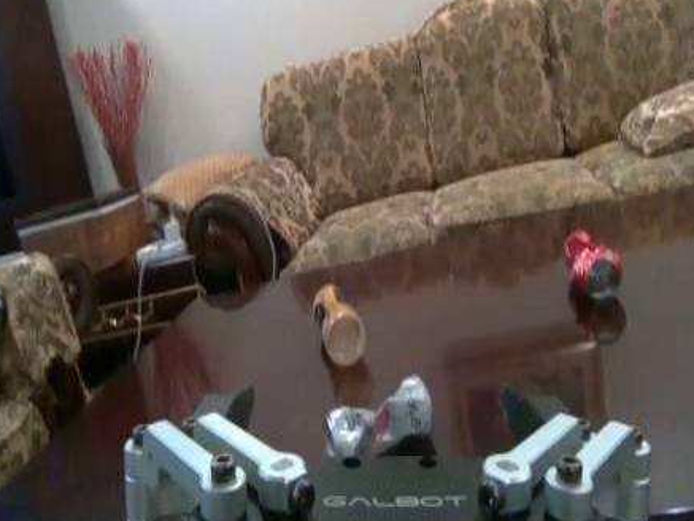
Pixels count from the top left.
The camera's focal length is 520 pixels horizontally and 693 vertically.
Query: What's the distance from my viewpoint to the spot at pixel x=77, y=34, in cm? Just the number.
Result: 277.2
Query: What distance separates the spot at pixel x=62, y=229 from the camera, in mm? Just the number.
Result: 2095
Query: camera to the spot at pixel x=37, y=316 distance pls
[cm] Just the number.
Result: 139.5
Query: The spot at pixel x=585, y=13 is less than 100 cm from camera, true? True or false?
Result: false
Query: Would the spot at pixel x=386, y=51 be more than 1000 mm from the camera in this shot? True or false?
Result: true
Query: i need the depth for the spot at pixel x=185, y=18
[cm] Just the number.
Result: 264.8
